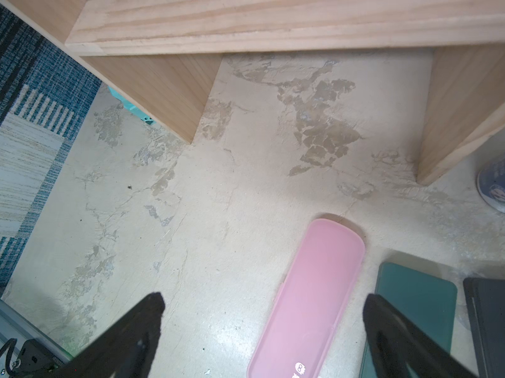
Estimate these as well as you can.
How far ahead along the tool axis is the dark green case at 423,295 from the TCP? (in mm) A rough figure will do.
I'd say 96 millimetres.
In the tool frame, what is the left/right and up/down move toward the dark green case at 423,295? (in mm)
Move the gripper 173 millimetres to the right and 114 millimetres down.
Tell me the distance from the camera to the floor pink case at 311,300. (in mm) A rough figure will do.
278 millimetres.
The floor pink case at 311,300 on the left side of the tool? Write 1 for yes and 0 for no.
0
